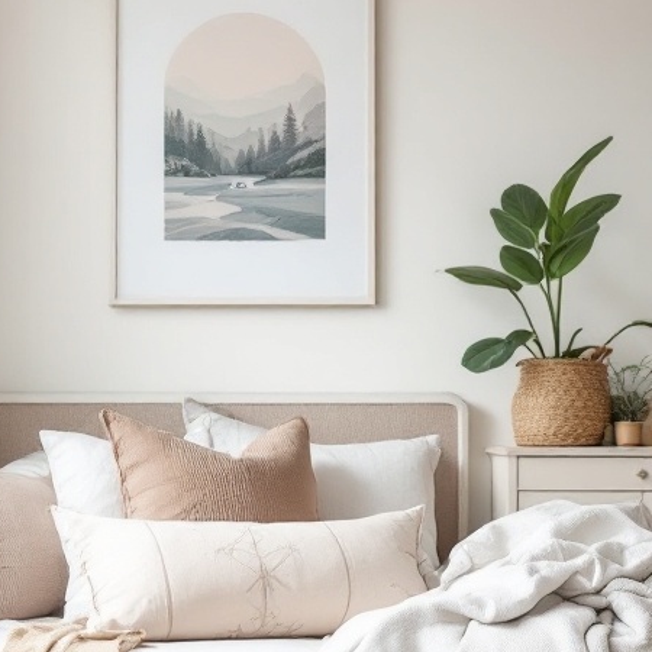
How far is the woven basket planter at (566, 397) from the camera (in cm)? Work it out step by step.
Edge pixels: (511, 403), (610, 403)
Physical size ≈ 22.9 cm
Apparent size = 610 - 511 = 99 px
Focal length ≈ 1410 px
Distance from the camera = focal length × physical size / apparent size = 1410 × 22.9 / 99 = 326.2 cm
